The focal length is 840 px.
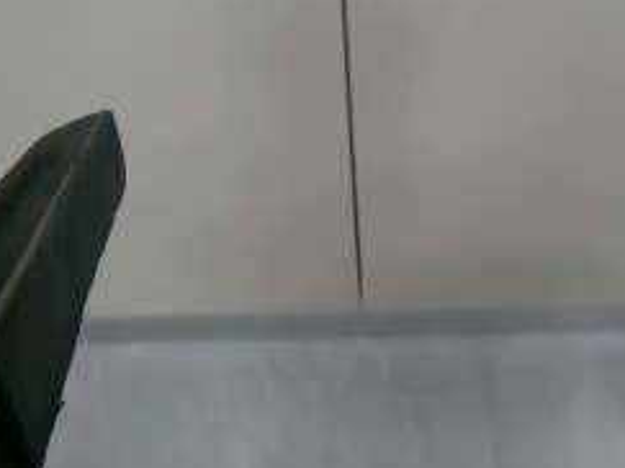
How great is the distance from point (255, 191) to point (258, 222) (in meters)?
0.039

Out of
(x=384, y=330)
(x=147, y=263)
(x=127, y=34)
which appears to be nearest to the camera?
(x=127, y=34)

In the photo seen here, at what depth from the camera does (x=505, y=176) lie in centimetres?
67.0

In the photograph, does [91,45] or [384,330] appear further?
[384,330]

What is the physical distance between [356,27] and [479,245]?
258 millimetres

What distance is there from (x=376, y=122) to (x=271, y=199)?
119 mm

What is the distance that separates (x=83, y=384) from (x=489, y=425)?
429mm

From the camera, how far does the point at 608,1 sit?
1.769 feet

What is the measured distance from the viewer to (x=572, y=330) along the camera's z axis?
2.984 ft

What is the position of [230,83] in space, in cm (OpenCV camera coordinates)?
(-5.8, -10.9, 60.3)

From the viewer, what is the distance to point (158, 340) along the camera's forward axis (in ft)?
3.120

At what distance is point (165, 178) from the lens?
678mm

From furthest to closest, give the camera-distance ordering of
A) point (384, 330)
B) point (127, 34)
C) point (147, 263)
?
point (384, 330) > point (147, 263) > point (127, 34)

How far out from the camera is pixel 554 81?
0.593 meters

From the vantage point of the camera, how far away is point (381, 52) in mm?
578

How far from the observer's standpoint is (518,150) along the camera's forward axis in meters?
0.646

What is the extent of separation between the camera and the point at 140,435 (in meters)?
0.880

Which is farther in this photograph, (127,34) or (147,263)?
(147,263)

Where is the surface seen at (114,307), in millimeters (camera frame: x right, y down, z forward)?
(-183, 66, 806)

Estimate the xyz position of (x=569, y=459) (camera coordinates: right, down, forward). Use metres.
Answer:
(0.251, 0.218, 0.815)

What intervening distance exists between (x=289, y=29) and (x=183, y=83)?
0.090 metres

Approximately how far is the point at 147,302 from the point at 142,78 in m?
0.268
